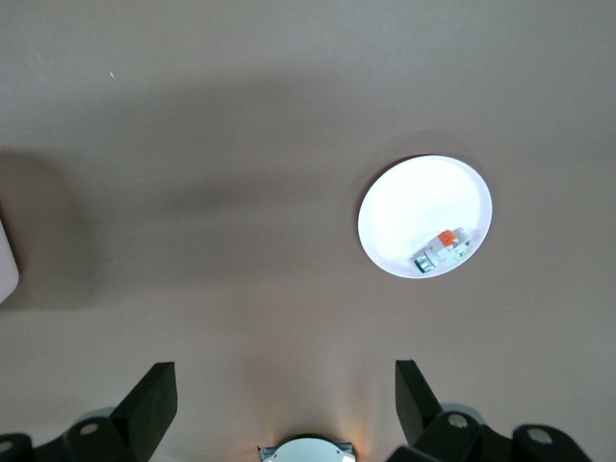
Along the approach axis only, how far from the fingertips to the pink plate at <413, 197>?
The pink plate at <413, 197> is 14.2 in ahead.

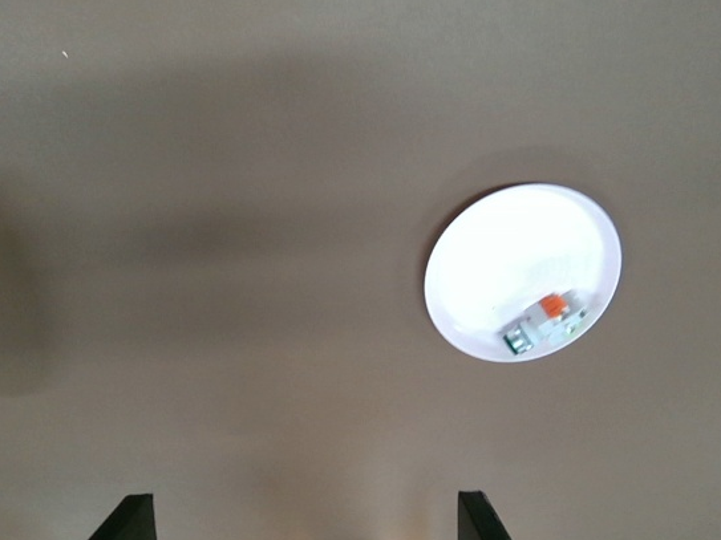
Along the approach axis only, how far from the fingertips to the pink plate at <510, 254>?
The pink plate at <510, 254> is 13.3 in ahead.

